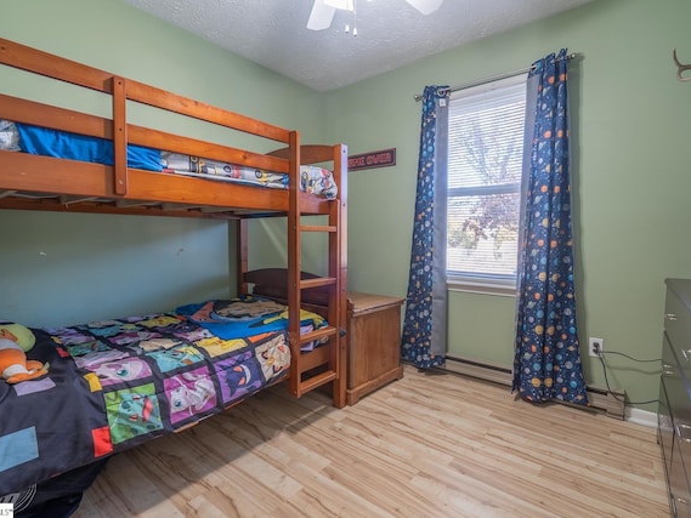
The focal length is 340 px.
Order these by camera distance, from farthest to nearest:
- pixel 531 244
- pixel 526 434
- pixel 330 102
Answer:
pixel 330 102 → pixel 531 244 → pixel 526 434

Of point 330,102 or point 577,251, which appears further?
point 330,102

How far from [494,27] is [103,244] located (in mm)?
2945

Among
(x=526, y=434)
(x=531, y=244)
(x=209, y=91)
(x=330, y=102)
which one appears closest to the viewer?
(x=526, y=434)

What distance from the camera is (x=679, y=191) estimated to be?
1800 millimetres

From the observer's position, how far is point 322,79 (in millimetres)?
3127

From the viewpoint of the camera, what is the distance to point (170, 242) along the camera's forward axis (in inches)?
97.6

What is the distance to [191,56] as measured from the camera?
2.47m

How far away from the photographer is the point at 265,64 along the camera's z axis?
2891 millimetres

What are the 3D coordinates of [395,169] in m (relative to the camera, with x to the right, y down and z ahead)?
(0.44, -0.78, 2.95)

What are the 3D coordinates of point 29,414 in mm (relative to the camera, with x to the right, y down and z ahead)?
(-978, 483, 1094)

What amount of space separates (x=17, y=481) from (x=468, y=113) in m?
3.01

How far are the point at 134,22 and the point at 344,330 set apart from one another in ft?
7.75

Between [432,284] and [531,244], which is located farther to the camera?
[432,284]

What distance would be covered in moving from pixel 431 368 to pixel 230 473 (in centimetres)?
169

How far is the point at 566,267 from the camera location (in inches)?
82.8

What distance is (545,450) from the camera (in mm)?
1699

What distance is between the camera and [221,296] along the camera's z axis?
110 inches

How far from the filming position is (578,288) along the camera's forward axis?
2.13 meters

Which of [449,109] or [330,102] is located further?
[330,102]

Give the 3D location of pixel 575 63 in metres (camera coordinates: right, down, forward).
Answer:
(1.44, -1.23, 2.09)

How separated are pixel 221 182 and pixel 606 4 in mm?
2450

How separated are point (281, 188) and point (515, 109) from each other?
5.82 ft
